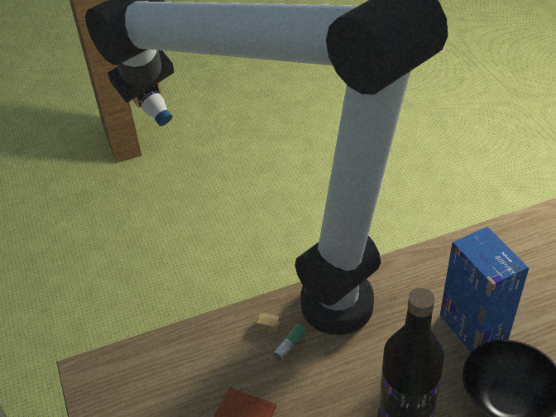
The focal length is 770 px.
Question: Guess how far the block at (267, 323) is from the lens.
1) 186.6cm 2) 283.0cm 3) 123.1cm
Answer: 3) 123.1cm

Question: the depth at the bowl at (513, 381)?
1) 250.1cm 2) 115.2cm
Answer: 2) 115.2cm

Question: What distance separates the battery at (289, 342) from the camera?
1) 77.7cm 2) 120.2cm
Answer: 2) 120.2cm

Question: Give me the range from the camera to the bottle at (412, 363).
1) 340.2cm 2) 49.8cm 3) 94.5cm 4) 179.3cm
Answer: 3) 94.5cm

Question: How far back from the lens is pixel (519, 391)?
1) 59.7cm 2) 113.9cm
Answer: 2) 113.9cm

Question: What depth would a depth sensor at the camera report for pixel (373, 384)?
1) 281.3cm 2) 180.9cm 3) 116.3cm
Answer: 3) 116.3cm

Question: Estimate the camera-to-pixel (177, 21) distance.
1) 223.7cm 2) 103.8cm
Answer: 2) 103.8cm

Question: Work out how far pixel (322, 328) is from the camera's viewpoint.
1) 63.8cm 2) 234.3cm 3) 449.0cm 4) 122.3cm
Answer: 4) 122.3cm

